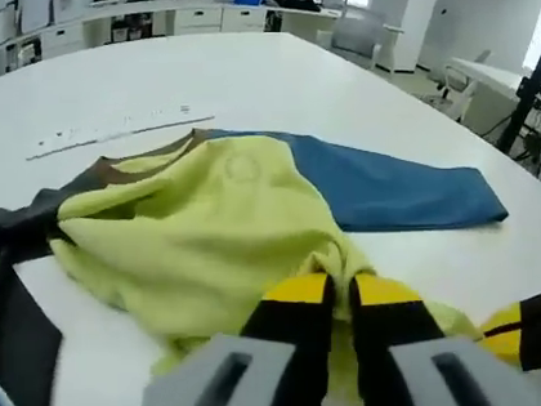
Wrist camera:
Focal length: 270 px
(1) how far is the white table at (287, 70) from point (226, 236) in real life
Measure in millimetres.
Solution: Best guess: 464 millimetres.
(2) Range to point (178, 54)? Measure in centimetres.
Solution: I'd estimate 56.0 centimetres.
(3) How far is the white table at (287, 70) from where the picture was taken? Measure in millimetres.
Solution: Roughly 531 millimetres.
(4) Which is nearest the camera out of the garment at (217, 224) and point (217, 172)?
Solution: The garment at (217, 224) is nearer the lens.
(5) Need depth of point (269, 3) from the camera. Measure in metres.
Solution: Point (269, 3) sits about 1.999 metres away.
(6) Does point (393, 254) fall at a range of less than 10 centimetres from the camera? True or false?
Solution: false
